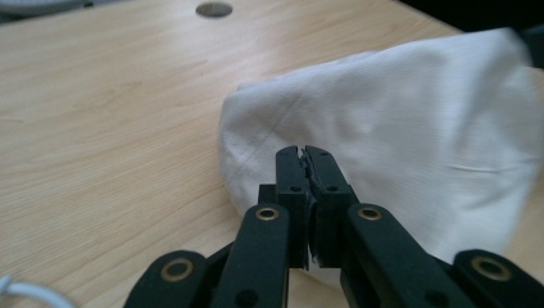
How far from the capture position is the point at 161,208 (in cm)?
18.8

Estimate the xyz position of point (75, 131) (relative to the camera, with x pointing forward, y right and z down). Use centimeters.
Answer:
(22.8, -16.3, -1.9)

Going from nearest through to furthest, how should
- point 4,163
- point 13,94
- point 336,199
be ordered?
1. point 336,199
2. point 4,163
3. point 13,94

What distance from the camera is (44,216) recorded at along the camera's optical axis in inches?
7.11

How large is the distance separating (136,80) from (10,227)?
0.158 metres

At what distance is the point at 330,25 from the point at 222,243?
31.2 centimetres

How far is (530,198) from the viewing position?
0.663 feet

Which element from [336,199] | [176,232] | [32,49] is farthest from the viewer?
[32,49]

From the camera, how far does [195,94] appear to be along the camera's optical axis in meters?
0.264

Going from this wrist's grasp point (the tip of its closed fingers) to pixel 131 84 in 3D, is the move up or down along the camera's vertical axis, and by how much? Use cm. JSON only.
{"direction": "up", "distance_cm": 7.6}

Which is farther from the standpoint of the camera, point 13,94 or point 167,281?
point 13,94

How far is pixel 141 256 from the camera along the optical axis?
6.62 inches

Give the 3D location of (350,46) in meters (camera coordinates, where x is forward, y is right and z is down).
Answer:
(0.332, 0.094, -0.128)

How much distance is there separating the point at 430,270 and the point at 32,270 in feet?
0.673

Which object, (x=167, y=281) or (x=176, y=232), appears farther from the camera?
(x=176, y=232)

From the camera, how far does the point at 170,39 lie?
0.324 m

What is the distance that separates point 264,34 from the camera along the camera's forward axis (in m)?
0.341

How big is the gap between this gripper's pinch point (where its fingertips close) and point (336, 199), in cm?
3.9

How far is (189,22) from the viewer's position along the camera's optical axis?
1.151ft

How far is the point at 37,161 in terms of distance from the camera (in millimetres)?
208

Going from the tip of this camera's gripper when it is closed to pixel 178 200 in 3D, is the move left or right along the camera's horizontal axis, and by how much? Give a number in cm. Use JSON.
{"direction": "left", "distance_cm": 7.4}

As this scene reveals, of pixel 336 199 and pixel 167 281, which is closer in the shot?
pixel 167 281

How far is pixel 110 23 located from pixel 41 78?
0.116 m

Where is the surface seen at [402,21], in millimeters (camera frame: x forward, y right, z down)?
(380, 179, -183)

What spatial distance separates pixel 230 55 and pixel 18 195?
0.222m

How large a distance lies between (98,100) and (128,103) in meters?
0.029

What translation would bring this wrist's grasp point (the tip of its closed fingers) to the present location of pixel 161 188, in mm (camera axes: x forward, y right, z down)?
(85, -89, 17)
